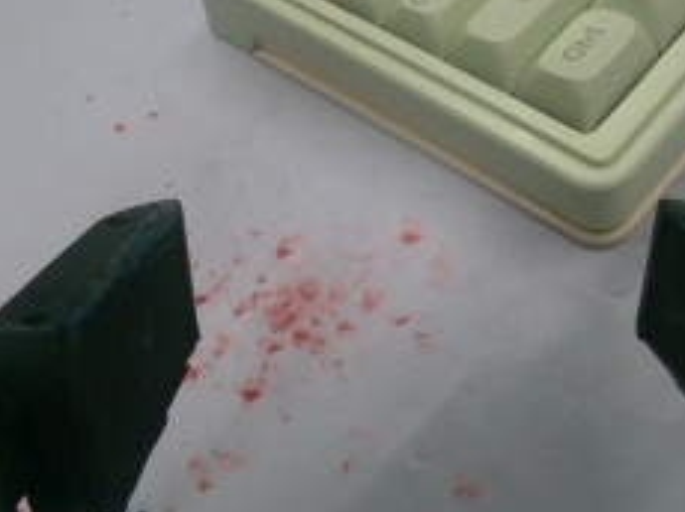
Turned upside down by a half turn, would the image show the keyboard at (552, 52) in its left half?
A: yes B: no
A

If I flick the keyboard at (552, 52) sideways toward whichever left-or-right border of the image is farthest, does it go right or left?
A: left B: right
A

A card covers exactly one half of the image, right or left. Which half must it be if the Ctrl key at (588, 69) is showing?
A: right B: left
B

